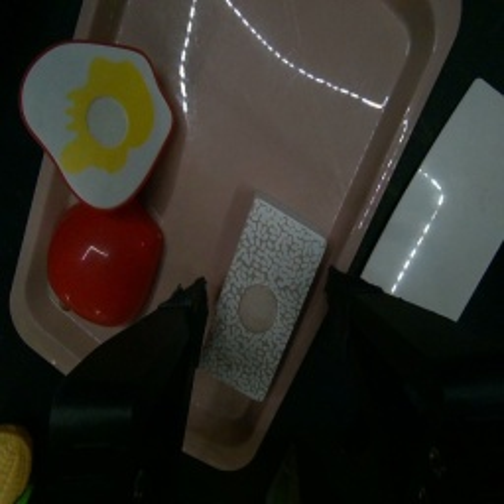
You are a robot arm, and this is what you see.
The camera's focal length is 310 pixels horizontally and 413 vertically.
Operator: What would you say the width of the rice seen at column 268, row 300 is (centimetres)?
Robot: 3.9 cm.
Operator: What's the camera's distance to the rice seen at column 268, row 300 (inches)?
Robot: 6.2 in.
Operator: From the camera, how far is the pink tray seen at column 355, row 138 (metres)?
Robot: 0.162 m.
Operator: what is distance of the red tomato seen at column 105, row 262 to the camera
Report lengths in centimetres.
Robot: 15.5 cm.
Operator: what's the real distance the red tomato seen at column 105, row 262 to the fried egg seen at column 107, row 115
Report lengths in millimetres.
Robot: 54 mm.
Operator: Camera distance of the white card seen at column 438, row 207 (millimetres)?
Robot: 164 mm.
